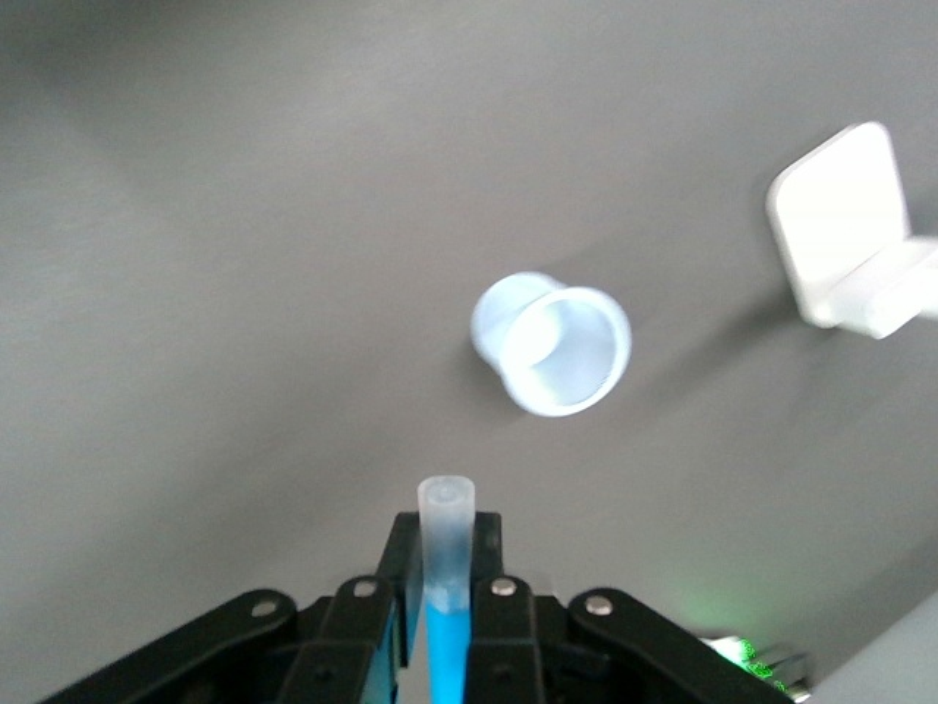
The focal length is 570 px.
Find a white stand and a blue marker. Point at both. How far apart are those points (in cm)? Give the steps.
White stand: at (861, 275), depth ≈ 53.1 cm
Blue marker: at (447, 497), depth ≈ 14.6 cm
Gap across the image ≈ 38.9 cm
Depth gap = 53.1 − 14.6 = 38.5 cm
Straight-line distance = √(gap across the image² + depth gap²) = √(38.9² + 38.5²) = 54.7 cm
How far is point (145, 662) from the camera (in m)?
0.10
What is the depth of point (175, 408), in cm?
42.2
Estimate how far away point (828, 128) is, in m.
0.51
